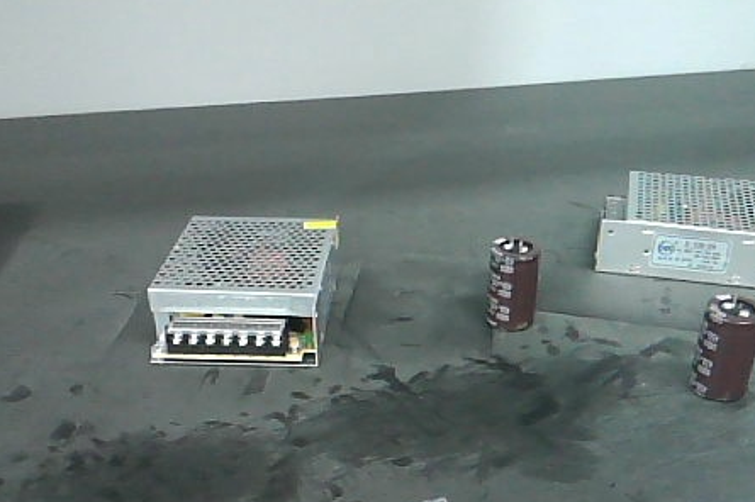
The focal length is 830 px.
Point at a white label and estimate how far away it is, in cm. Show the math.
Position in the image: (674, 253)
Endpoints: (652, 250), (728, 258)
Apparent span = √((728 − 652)² + (258 − 250)²) = 76 px
Actual span ≈ 4.9 cm
Distance = focal length × actual span ÷ apparent span = 830 × 4.9 ÷ 76 = 53.5 cm
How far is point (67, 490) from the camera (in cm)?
39.4
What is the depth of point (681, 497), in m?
0.391
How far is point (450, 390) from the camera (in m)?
0.464
